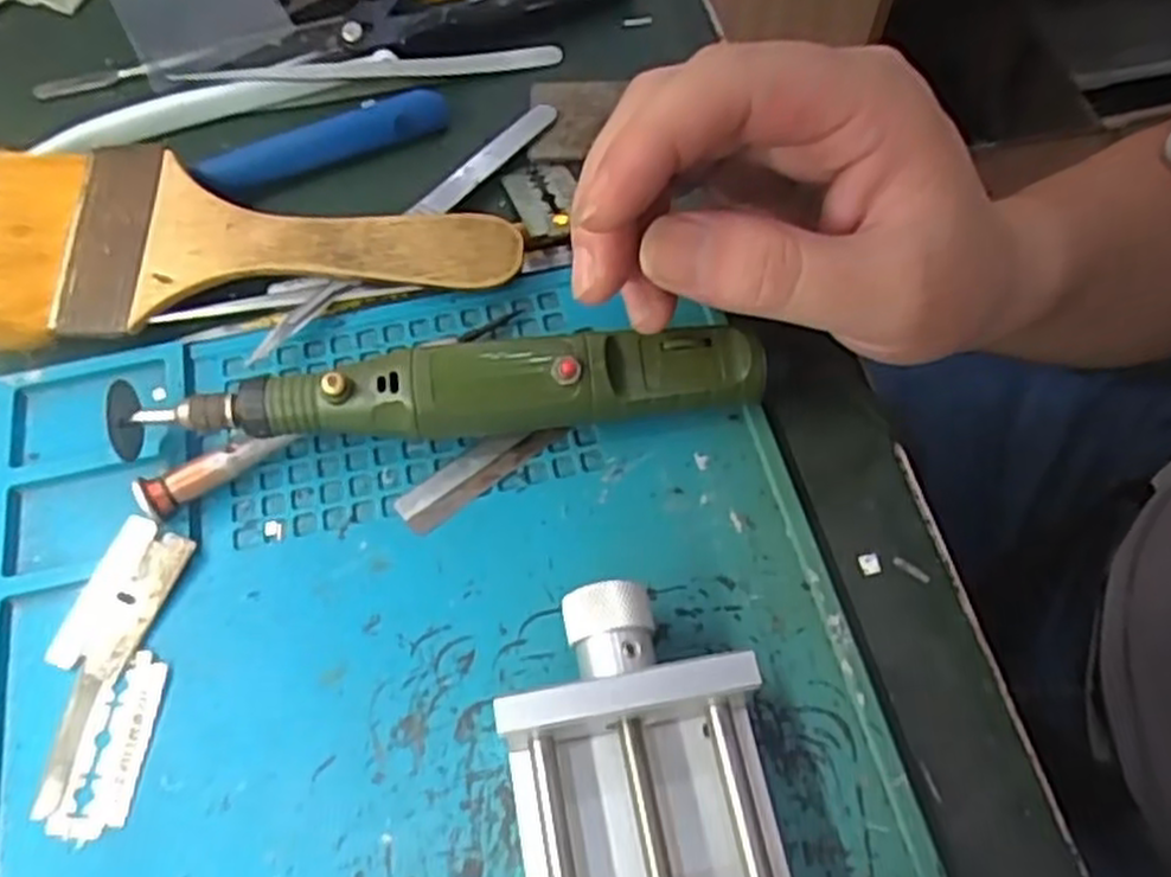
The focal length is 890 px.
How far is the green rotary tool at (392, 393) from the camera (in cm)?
24.1
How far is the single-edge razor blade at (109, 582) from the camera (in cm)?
22.9
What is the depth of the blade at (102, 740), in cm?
21.3
